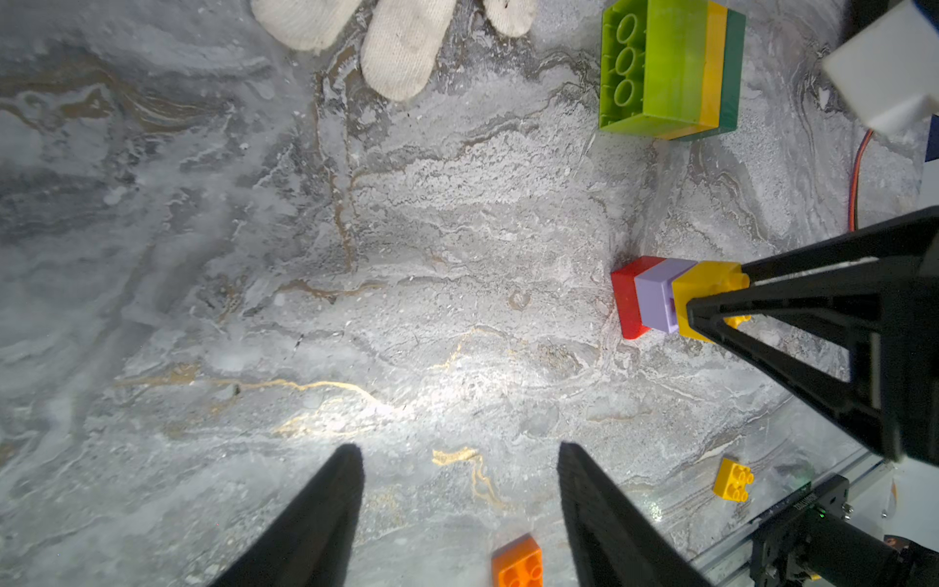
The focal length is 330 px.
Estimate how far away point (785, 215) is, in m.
0.302
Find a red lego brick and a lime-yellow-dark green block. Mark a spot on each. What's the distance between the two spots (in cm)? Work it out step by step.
Red lego brick: pixel (624, 278), depth ≈ 21.4 cm
Lime-yellow-dark green block: pixel (653, 31), depth ≈ 17.6 cm
Difference across the image ≈ 12.4 cm
Depth difference = 21.4 − 17.6 = 3.8 cm
Total distance = √(difference across the image² + depth difference²) = √(12.4² + 3.8²) = 13.0 cm
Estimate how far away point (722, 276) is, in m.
0.185
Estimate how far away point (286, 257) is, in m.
0.142
